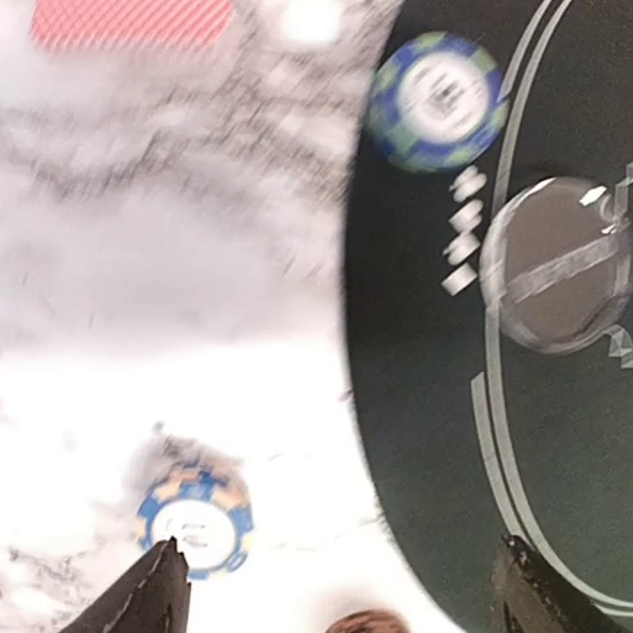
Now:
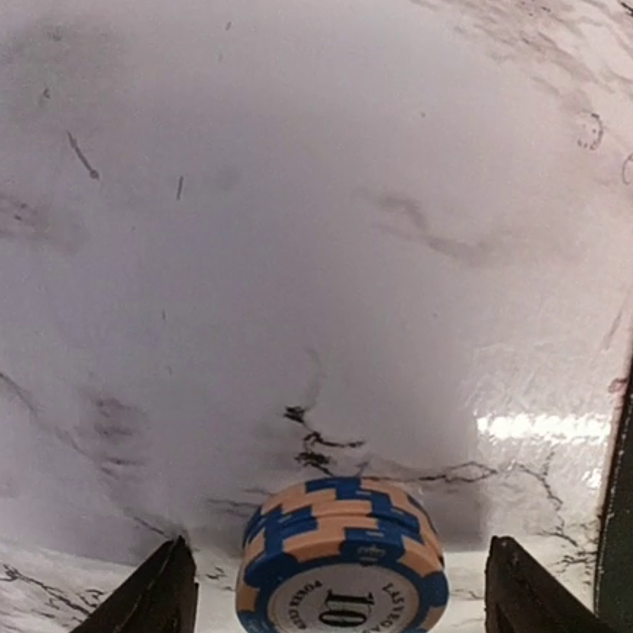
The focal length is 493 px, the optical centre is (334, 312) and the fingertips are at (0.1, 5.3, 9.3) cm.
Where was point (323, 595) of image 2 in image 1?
[180, 524]
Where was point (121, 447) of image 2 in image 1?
[78, 456]
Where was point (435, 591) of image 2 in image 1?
[245, 522]
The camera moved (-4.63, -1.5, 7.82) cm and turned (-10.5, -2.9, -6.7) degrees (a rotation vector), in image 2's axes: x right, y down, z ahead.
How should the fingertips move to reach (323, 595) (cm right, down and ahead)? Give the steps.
Same point in image 1: (180, 524)
Lens distortion: large, but it mostly cancels out here
With the camera's turn undone = (180, 524) rotated by (10.5, 2.9, 6.7) degrees = (198, 405)
Disparity in y = 405 − 595 = -190 px
Pixels from centre = 405 − 312 = 93 px
Depth = (focal length × move down − pixels from centre × move ahead) ÷ disparity = (493 × (-1.5) − 93 × 7.82) ÷ (-190) = (-739.5 − 727.26) ÷ (-190) = -1466.76 ÷ (-190) = 7.7 cm
Right of the camera ≈ -0.2 cm
Down from the camera ≈ 5.0 cm
From the fingertips = (right, down, depth) − fingertips = (-0.2, 5.0, 7.7) − (0.1, 5.3, 9.3) = (-0.3, -0.3, -1.6) cm
Is that point where the fingertips would close? yes
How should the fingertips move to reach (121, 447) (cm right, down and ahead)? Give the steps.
Same point in image 1: (78, 456)
Lens distortion: too large to triangulate
Depth by eye ≈ 8.5 cm
Right of the camera ≈ -4.0 cm
Down from the camera ≈ 2.5 cm
From the fingertips = (right, down, depth) − fingertips = (-4.0, 2.5, 8.5) − (0.1, 5.3, 9.3) = (-4.1, -2.8, -0.8) cm
Is that point where the fingertips would close? no
